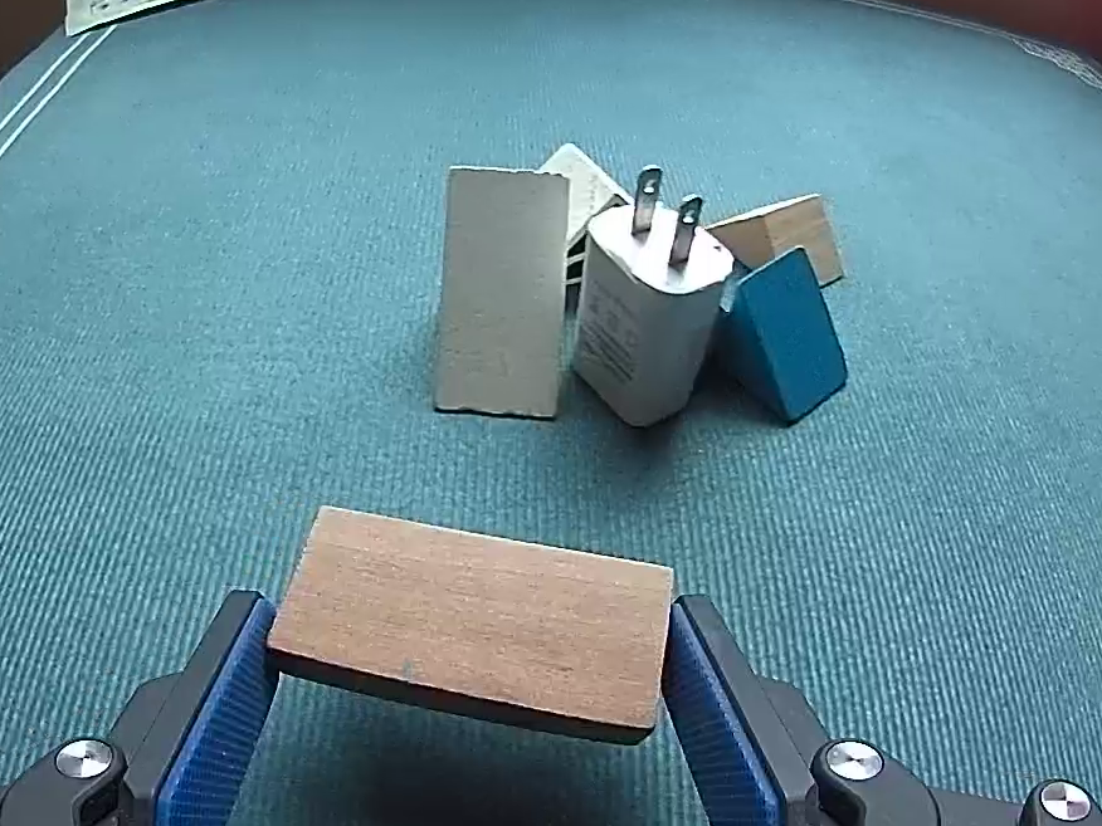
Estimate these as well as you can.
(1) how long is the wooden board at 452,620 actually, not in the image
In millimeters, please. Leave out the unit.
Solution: 58
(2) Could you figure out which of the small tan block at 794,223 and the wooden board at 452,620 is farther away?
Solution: small tan block
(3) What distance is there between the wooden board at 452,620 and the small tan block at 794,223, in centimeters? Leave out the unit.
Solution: 17.0
